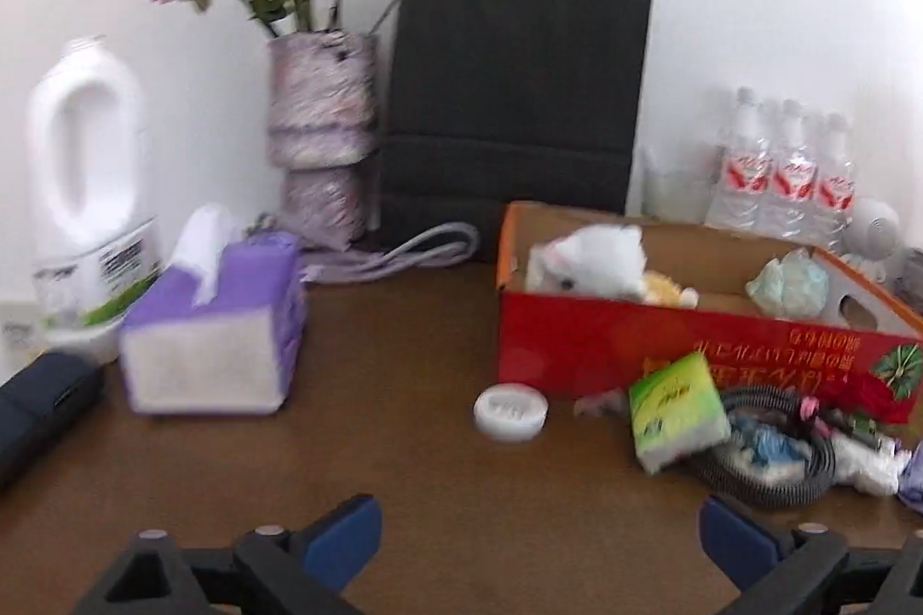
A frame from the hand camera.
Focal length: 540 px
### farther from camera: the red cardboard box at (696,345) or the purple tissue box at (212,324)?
The red cardboard box

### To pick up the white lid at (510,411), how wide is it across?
42 mm

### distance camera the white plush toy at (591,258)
291 mm

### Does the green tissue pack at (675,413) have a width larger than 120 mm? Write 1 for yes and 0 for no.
0

